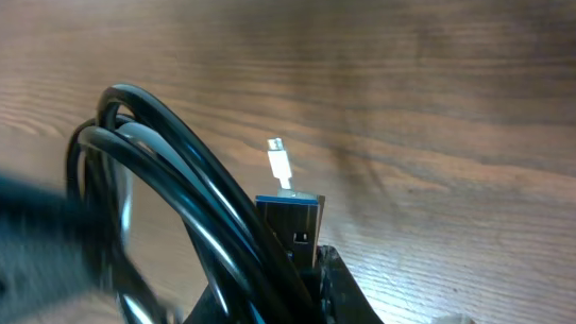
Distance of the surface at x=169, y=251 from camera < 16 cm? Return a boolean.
False
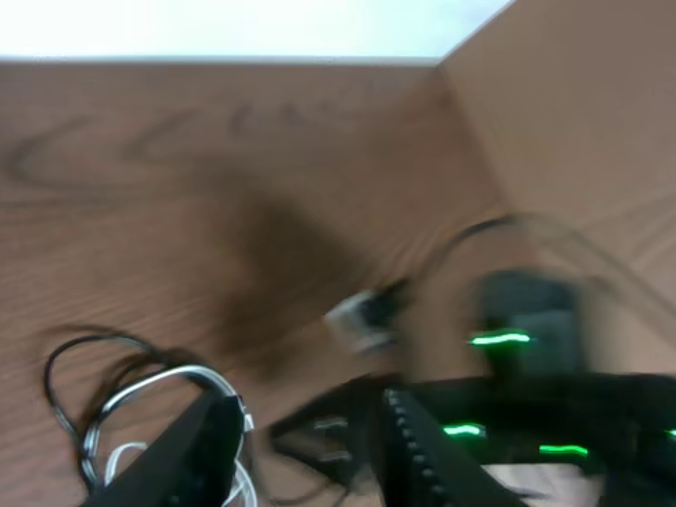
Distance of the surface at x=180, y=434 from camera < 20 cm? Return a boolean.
True
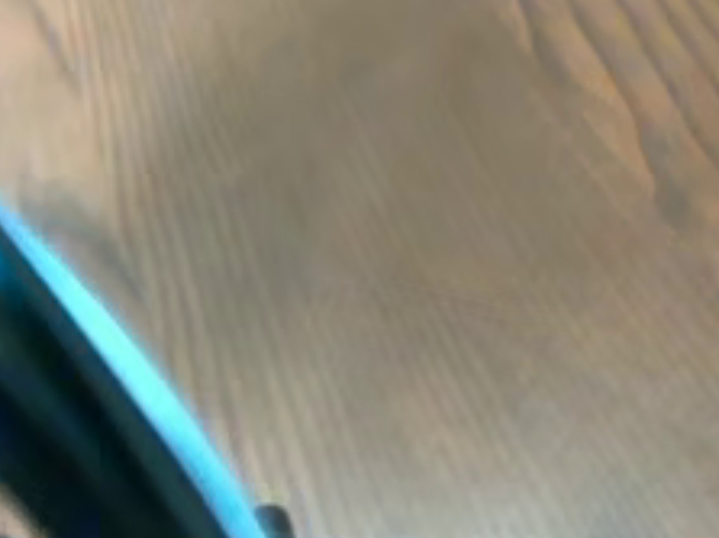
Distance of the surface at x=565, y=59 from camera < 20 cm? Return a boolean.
False
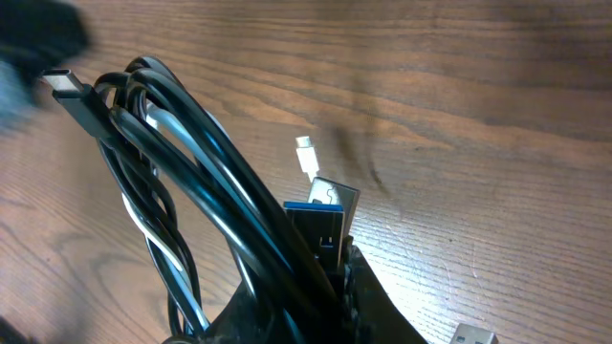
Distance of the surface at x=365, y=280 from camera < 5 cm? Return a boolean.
False
